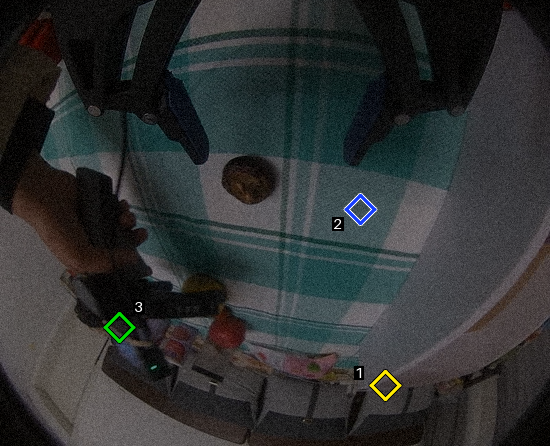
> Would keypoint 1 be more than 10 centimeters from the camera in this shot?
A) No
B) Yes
B)
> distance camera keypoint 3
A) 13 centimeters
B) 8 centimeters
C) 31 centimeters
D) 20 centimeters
A)
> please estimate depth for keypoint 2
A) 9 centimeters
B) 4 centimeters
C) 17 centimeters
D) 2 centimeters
C)
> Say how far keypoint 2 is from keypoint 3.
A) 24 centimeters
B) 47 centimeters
A)
